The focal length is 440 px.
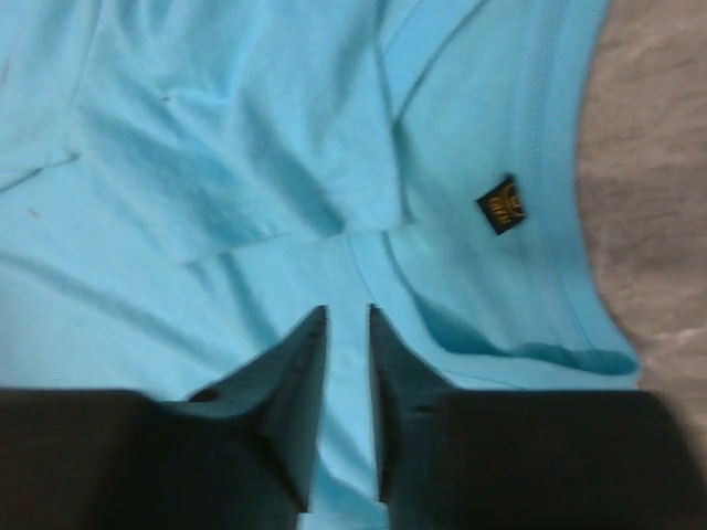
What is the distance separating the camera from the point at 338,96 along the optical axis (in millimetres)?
177

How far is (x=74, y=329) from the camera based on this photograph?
283mm

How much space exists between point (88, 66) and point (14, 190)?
10.2cm

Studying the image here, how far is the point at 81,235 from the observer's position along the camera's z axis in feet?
0.817

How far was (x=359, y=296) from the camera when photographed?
20.6 centimetres

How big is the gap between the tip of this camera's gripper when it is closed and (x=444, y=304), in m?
0.061

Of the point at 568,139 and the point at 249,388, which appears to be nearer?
the point at 249,388

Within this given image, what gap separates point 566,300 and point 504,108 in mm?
80

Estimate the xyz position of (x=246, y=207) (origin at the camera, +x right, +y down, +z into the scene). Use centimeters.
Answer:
(-5.5, -2.6, 20.6)

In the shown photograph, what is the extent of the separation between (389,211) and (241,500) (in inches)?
5.43

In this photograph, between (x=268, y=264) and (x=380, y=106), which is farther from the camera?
(x=268, y=264)

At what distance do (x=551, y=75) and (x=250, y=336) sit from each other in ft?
0.598

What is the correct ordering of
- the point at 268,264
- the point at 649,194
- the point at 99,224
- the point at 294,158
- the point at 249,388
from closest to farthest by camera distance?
the point at 249,388
the point at 649,194
the point at 294,158
the point at 268,264
the point at 99,224

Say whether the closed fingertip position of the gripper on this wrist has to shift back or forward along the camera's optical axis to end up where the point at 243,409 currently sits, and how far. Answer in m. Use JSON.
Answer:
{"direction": "back", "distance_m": 0.085}

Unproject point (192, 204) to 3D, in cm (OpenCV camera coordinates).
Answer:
(-8.3, -2.8, 21.1)

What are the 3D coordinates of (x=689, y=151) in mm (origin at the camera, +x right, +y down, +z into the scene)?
(111, -38, 145)

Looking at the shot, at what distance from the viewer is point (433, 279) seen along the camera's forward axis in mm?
192

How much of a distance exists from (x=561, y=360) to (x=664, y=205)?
73mm

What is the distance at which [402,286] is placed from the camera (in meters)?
0.197

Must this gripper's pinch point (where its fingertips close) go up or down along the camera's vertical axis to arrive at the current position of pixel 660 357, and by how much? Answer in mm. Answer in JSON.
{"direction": "down", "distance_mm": 19}

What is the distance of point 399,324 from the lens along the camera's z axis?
20.4 centimetres

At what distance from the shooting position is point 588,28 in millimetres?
142

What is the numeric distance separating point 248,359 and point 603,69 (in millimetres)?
206

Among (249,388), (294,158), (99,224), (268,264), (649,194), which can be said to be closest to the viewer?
(249,388)

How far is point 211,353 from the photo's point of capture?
24.6 cm

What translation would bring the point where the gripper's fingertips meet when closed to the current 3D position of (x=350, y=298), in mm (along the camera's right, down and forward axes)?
(0, -1, 58)

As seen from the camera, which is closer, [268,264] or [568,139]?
[568,139]
